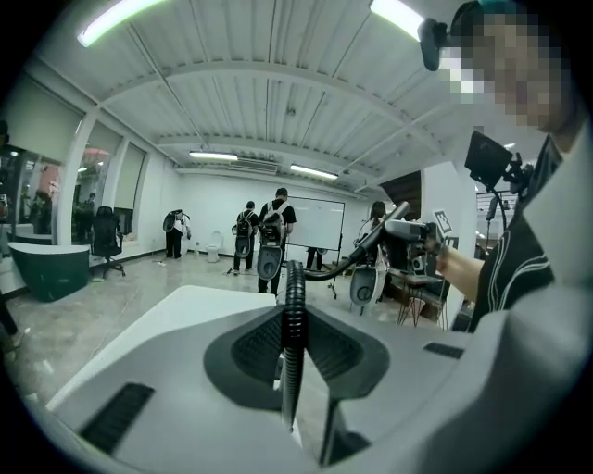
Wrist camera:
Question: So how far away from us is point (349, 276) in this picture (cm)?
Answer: approximately 382.6cm

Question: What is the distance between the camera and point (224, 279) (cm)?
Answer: approximately 253.5cm

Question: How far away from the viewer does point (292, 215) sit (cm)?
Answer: approximately 190.3cm

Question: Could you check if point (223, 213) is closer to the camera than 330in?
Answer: yes

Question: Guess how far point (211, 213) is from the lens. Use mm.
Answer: approximately 3894mm

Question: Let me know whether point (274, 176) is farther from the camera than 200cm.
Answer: yes

